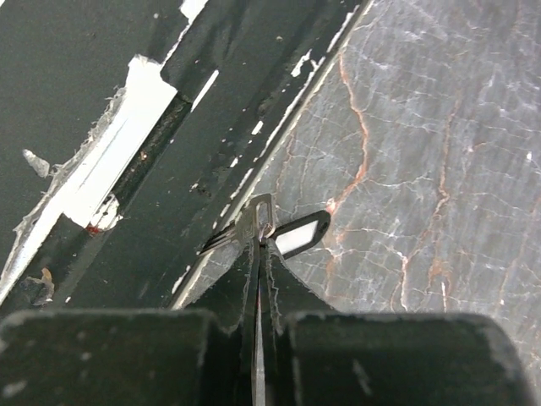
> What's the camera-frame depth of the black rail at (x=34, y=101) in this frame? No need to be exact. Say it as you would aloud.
five inches
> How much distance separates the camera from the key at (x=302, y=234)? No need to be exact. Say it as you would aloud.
seven inches
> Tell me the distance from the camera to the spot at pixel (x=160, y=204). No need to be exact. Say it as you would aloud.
six inches
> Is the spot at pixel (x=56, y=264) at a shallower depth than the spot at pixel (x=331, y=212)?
yes
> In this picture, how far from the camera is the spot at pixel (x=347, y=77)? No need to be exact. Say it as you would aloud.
seven inches
